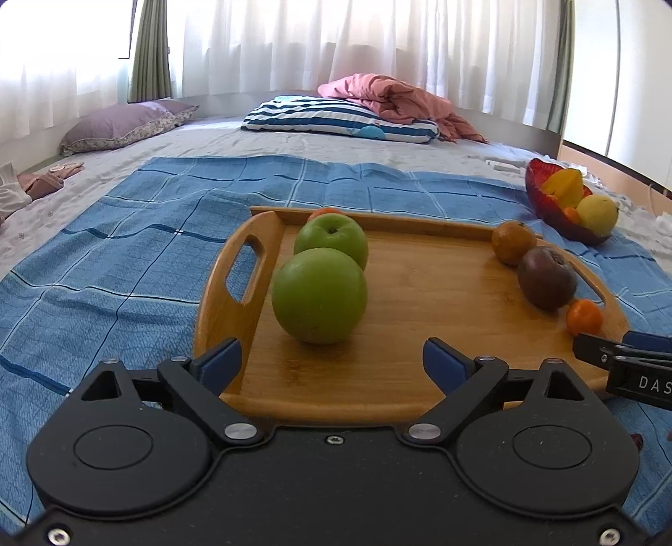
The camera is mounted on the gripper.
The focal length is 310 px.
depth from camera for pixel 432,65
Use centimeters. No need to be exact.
132 centimeters.
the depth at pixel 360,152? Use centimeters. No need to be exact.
78 centimeters.
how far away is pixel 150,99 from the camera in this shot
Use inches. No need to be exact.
47 inches.
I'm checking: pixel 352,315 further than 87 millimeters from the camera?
Yes.
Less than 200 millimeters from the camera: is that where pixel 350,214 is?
No.
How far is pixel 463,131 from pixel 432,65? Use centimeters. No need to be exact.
40 centimeters.
